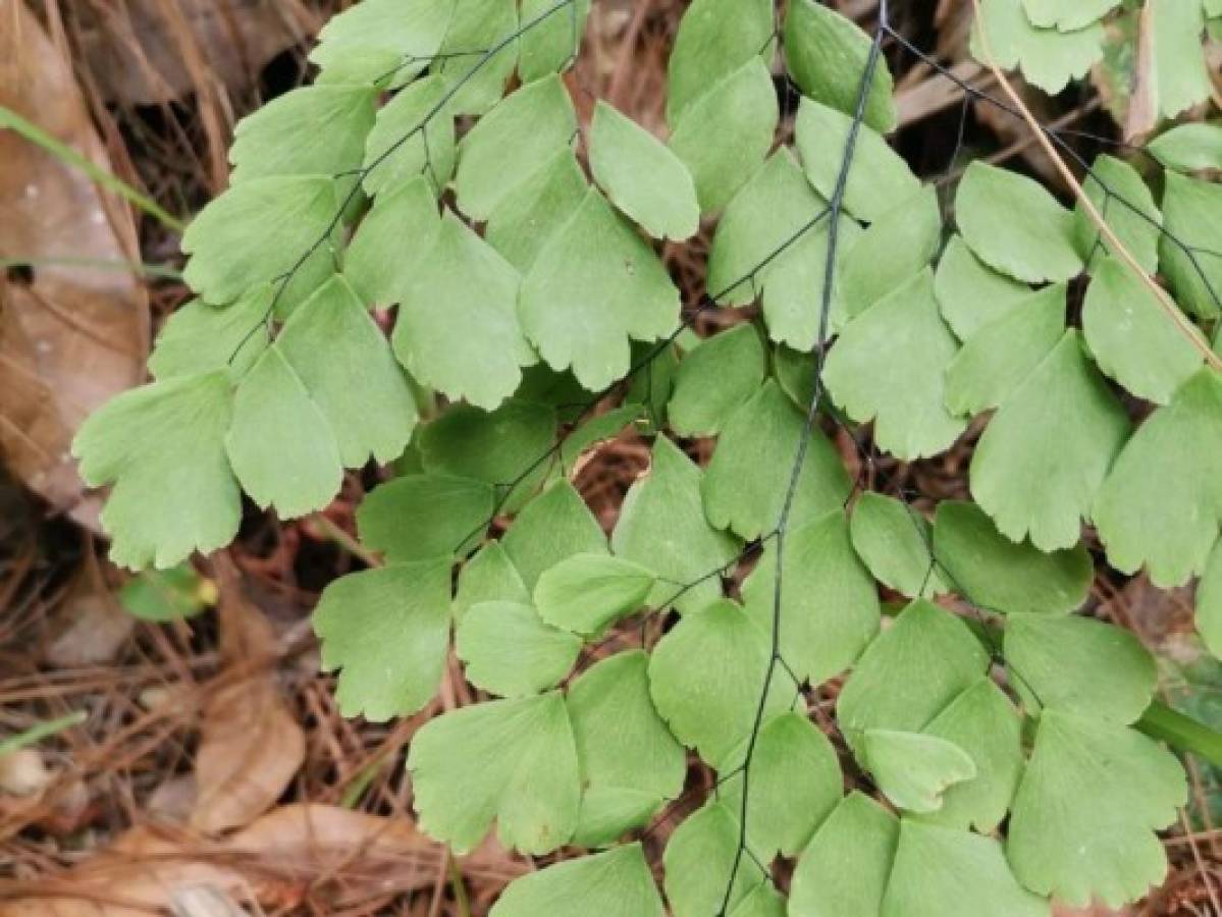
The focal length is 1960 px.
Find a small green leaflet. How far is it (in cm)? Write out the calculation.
Location: (594, 295)
Opposite edges: (579, 381), (608, 205)
Size in the image = sqrt((608 - 579)^2 + (381 - 205)^2) = 178 px
True size: about 1.6 cm
Distance from the camera = focal length * true size / size in the image = 1960 * 1.6 / 178 = 17.6 cm
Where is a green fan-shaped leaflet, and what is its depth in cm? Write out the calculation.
Location: (1050, 449)
Opposite edges: (1015, 540), (1079, 334)
Size in the image = sqrt((1079 - 1015)^2 + (540 - 334)^2) = 216 px
True size: about 1.9 cm
Distance from the camera = focal length * true size / size in the image = 1960 * 1.9 / 216 = 17.2 cm
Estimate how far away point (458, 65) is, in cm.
18.3
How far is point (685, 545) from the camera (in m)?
0.186
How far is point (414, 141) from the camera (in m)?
0.182
